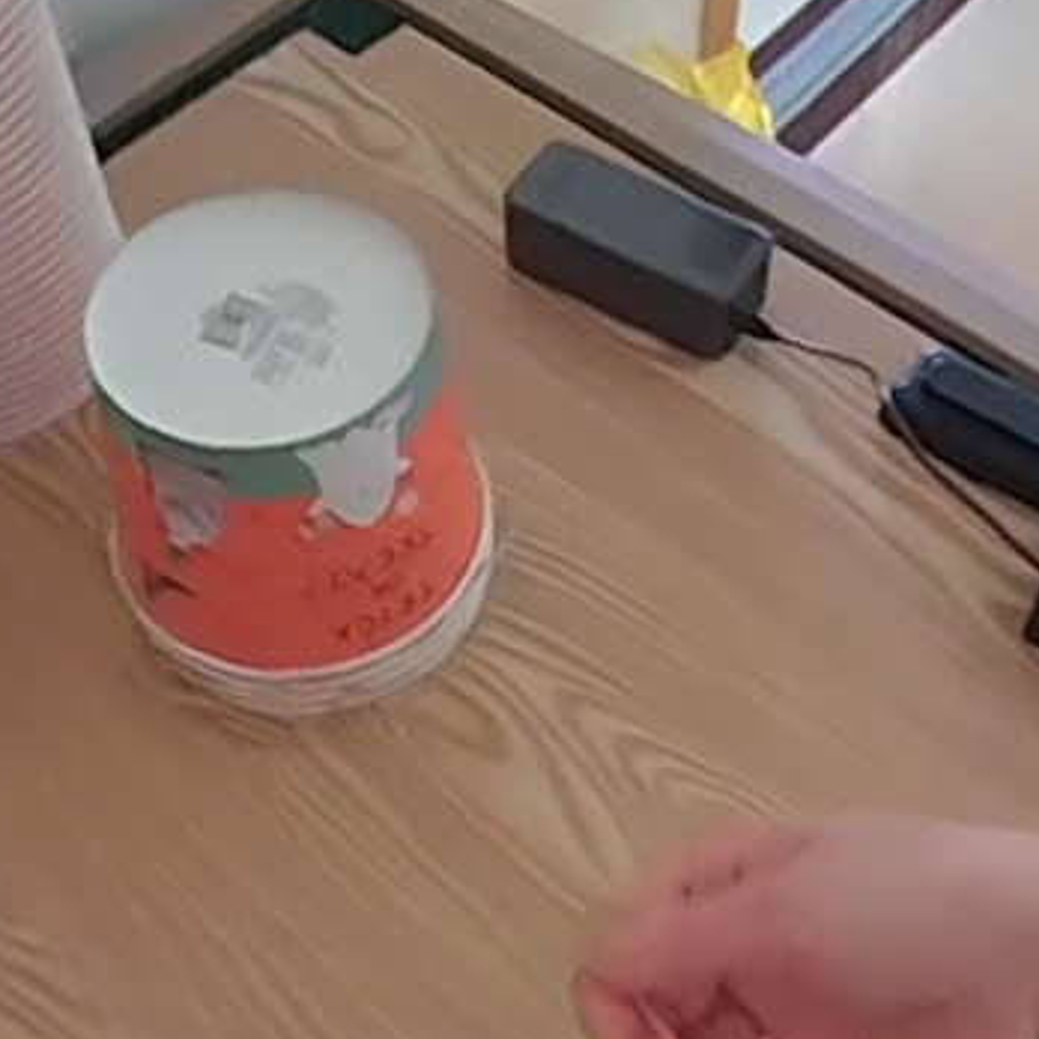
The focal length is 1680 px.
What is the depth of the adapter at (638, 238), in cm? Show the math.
Endpoints: (506, 190), (762, 312)
Real span ~ 14.2 cm
Span in pixels = sqrt((762 - 506)**2 + (312 - 190)**2) = 284 px
Depth = focal length * real span / span in pixels = 1680 * 14.2 / 284 = 84.0 cm
